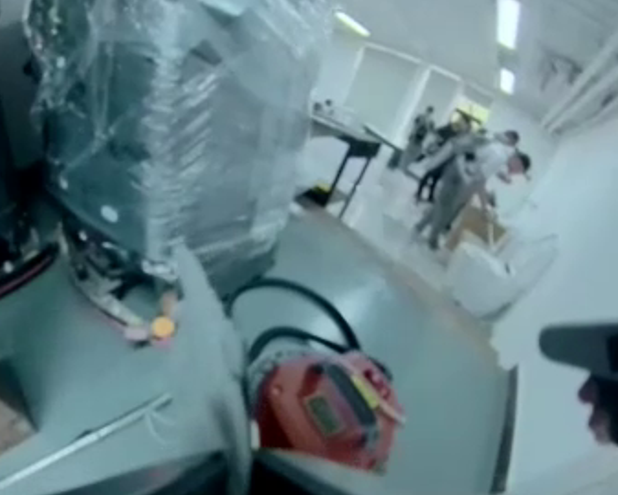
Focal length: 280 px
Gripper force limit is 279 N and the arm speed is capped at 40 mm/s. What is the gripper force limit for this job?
279 N
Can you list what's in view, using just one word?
People, table, hose, plastic, lights
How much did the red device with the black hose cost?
Can't tell from the photo
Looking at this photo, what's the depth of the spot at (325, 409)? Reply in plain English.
From the lens, the spot at (325, 409) is about 13.3 inches away.
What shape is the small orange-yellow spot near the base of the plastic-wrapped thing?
Round
